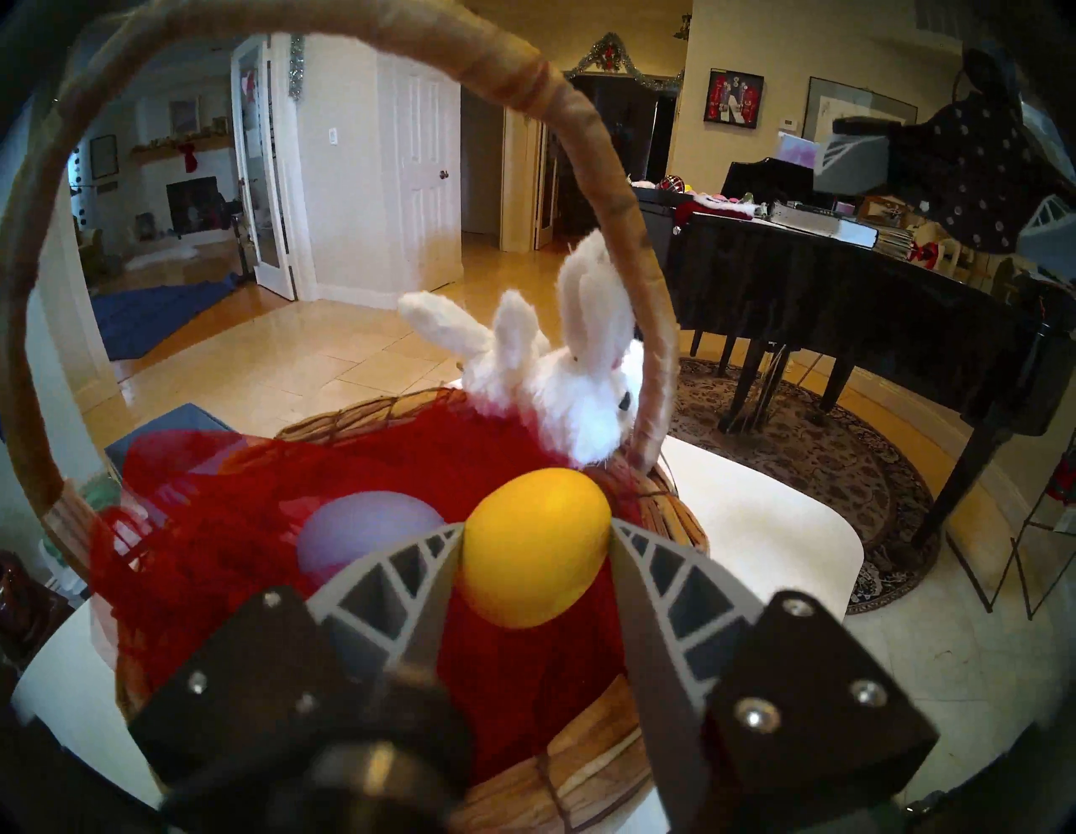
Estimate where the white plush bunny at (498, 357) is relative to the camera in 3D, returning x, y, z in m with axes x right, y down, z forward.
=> (-0.019, -0.029, 0.196)
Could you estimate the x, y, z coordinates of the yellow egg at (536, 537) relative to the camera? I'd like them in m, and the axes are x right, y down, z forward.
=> (0.000, 0.032, 0.111)
